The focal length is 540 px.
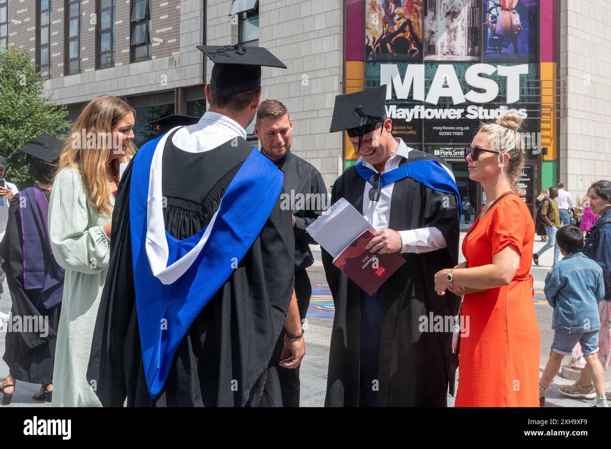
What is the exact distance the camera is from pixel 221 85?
2.35m

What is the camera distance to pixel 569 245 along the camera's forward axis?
461cm

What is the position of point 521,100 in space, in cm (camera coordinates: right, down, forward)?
(773, -443, 1950)

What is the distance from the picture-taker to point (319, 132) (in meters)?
19.3

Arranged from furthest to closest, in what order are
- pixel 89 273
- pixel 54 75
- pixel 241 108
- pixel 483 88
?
pixel 54 75
pixel 483 88
pixel 89 273
pixel 241 108

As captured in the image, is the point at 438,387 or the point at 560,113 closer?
the point at 438,387

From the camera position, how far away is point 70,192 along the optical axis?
2930 mm

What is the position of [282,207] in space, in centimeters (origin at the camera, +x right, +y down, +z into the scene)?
(-10, -7, 229)

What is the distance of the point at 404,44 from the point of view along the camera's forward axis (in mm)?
19375

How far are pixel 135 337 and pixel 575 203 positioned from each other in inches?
784

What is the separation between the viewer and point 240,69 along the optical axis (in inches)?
93.6

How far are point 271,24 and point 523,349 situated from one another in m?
19.7

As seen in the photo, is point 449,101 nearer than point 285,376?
No

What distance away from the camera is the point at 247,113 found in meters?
2.42

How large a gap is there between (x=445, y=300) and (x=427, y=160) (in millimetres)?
846

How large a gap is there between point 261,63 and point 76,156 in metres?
1.31

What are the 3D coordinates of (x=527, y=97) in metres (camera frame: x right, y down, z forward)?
(7.95, -4.55, 19.55)

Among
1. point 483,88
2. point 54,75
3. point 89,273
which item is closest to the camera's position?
point 89,273

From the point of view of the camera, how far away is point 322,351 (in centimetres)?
611

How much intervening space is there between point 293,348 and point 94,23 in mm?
26432

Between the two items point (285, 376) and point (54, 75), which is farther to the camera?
point (54, 75)

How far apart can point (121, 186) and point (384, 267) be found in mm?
1462

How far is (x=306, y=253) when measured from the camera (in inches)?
141
